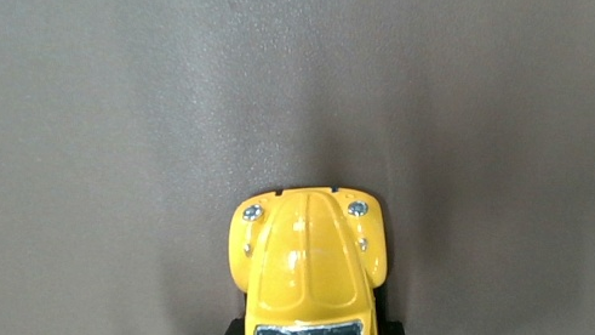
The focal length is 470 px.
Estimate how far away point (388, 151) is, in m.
0.15
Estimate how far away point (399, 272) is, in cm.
15.5
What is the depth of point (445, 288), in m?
0.15
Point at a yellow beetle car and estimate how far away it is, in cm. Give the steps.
Pixel: (308, 259)
Edge pixels: (245, 321), (376, 320)
Apparent span = √((376 - 245)² + (321 - 320)²) = 131 px
Real span ≈ 3.6 cm
Distance = focal length · real span / apparent span = 470 · 3.6 / 131 = 12.9 cm
